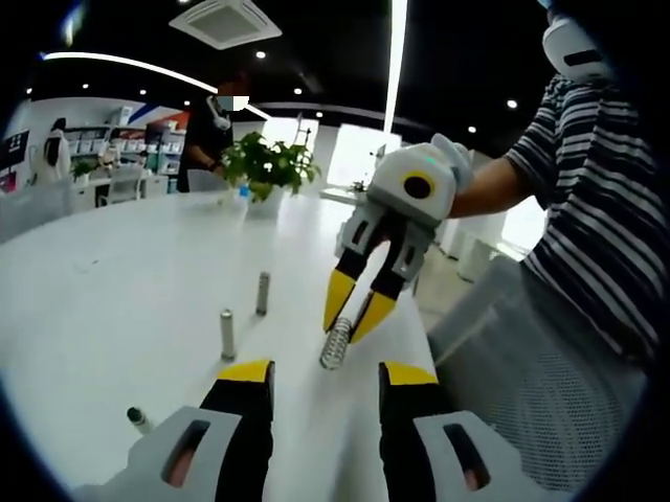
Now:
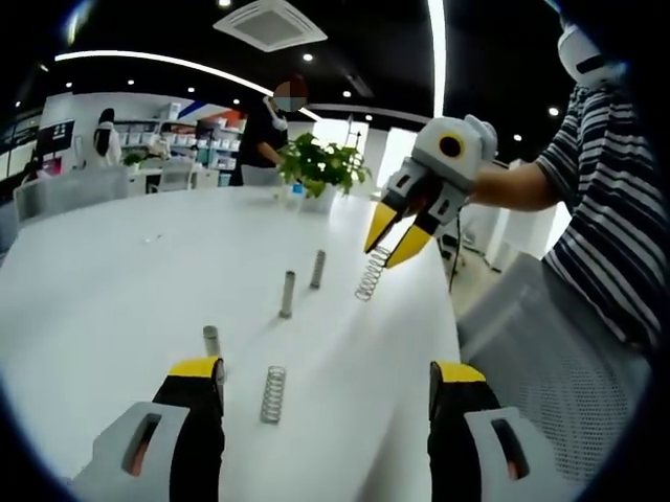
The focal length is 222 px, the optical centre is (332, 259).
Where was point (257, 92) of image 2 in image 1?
[207, 92]
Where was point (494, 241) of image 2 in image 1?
[449, 229]
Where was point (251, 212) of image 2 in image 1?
[195, 222]
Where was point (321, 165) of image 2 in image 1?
[268, 166]
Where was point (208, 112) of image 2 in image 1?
[159, 115]
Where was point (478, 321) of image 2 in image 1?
[453, 331]
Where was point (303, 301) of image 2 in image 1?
[248, 332]
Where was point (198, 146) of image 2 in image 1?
[147, 152]
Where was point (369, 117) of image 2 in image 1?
[319, 114]
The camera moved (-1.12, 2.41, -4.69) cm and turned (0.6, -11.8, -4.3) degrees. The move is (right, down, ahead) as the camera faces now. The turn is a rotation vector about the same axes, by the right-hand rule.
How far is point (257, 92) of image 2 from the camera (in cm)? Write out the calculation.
Same point in image 1: (207, 92)
Lens distortion: too large to triangulate
Depth by eye ≈ 370.2 cm
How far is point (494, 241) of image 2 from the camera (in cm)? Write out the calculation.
Same point in image 1: (449, 229)
Lens distortion: too large to triangulate
Depth by eye ≈ 374.5 cm
